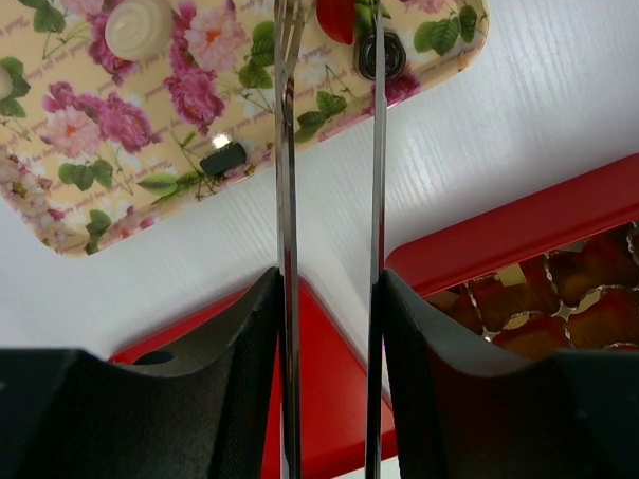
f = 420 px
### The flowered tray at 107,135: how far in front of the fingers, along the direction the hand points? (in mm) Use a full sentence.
The approach depth from the fingertips to the flowered tray at 107,135 is about 119 millimetres.

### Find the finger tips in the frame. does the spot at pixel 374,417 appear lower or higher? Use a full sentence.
In the frame, the spot at pixel 374,417 appears lower than the finger tips.

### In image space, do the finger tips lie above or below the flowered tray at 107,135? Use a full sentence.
In the shot, the finger tips are below the flowered tray at 107,135.

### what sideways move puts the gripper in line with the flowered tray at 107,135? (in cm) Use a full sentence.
The horizontal offset in the image from the tool tip to the flowered tray at 107,135 is 13.4 centimetres to the left.

